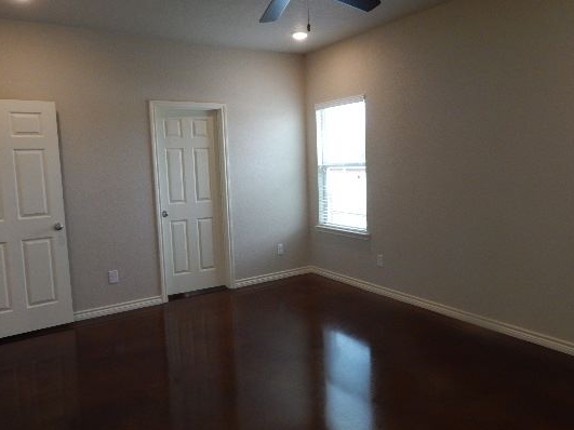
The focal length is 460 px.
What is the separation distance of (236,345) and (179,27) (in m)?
2.84

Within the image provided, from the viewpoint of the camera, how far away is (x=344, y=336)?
3.66 metres

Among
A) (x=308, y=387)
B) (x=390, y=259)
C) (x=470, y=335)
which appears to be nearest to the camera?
(x=308, y=387)

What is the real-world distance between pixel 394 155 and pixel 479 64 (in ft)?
3.78

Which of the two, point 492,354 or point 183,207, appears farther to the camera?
point 183,207

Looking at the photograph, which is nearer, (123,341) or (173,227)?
(123,341)

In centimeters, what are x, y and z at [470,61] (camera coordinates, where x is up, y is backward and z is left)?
(123, -358, -146)

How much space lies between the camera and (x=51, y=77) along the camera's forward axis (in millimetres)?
4119

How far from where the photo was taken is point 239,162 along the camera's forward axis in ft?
16.9

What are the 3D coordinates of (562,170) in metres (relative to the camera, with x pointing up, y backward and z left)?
(0.31, -3.05, -1.88)

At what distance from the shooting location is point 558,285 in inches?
125

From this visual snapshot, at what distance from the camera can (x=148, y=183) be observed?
4643 millimetres

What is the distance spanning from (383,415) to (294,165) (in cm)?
350

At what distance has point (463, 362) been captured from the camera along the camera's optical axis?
309cm

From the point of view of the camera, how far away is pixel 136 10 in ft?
12.2

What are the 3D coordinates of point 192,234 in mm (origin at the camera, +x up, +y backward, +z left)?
(-217, -5062, 1023)

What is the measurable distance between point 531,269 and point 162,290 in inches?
134

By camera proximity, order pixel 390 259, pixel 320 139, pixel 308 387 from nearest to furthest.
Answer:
pixel 308 387 → pixel 390 259 → pixel 320 139

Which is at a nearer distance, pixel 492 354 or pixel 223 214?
pixel 492 354

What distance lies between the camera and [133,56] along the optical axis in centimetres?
447

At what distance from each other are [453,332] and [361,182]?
186 centimetres

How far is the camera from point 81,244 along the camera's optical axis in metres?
4.34

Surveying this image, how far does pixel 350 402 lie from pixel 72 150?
10.7 ft
